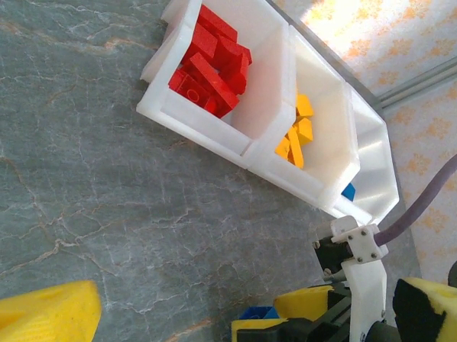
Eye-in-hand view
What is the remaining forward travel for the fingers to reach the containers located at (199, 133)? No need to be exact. The fingertips would come level with the containers located at (199, 133) after a forward move of 0.19m.
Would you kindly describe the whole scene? A row of white open containers sits on a grey surface with marble-like veining, and red, yellow and blue pieces can be seen inside them. Yellow, black and white parts of a device, along with a purplish cable, appear near the bottom and right edges. Beyond the containers, there is a pale surface with an orange pattern.
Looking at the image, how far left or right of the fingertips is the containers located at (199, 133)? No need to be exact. Compared with the fingertips, the containers located at (199, 133) sit off to the side by 0.04m to the left.
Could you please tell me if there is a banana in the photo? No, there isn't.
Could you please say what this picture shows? It shows white open containers holding colourful blocks on a grey, marble-patterned surface, with parts of a robotic device or gripper along the lower edge.
